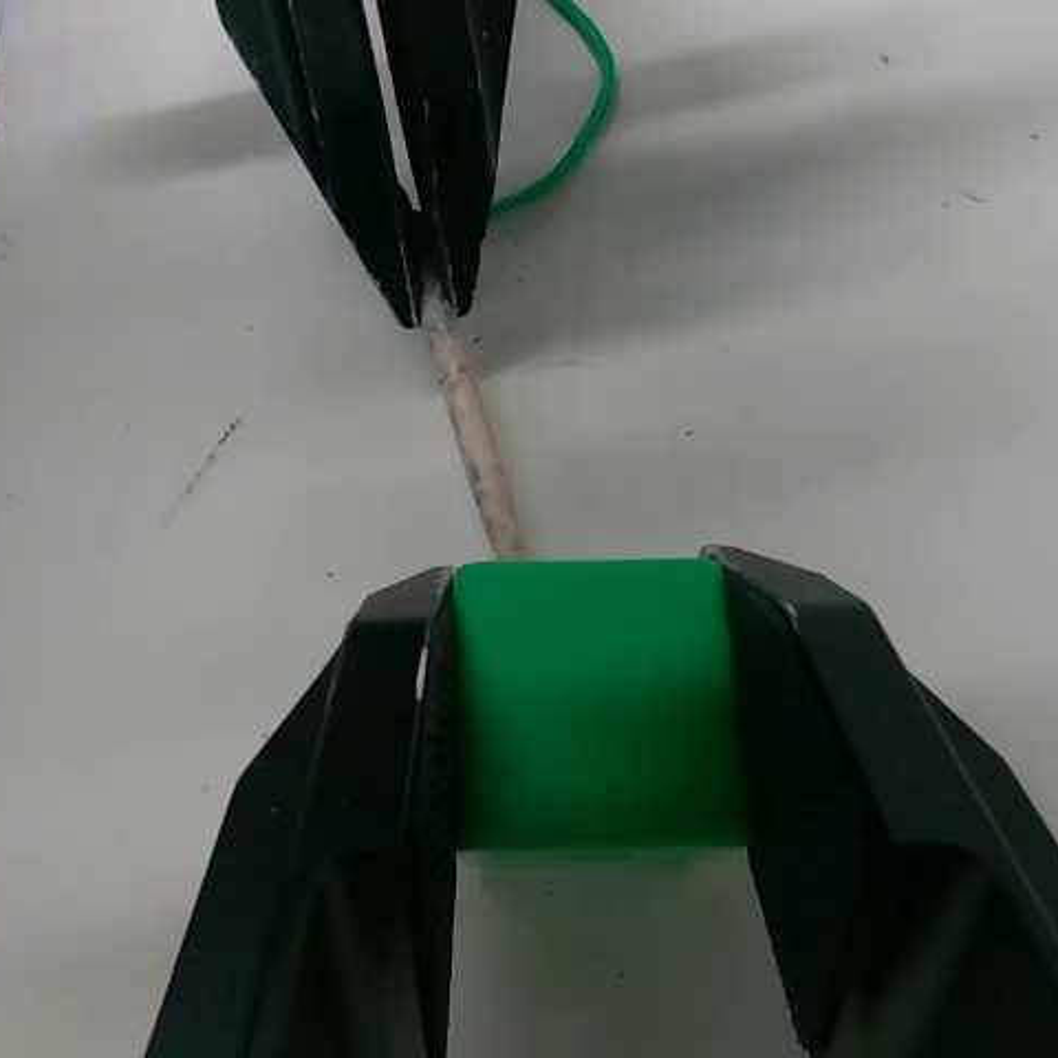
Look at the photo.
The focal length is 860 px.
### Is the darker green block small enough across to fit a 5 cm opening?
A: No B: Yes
B

